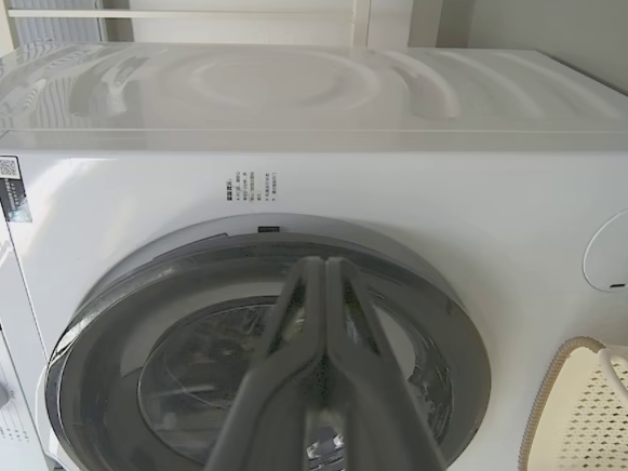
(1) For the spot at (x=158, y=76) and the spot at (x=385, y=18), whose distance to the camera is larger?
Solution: That would be the spot at (x=385, y=18).
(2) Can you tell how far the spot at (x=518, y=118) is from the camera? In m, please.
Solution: Its depth is about 0.505 m.
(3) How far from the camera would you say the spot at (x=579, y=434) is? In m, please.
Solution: I'd estimate 0.645 m.
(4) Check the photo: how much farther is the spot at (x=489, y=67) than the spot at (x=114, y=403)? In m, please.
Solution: 0.095 m more distance.
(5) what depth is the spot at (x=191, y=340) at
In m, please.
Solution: The camera is 0.559 m from the spot at (x=191, y=340).
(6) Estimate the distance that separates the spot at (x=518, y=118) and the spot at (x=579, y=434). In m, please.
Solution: roughly 0.390 m
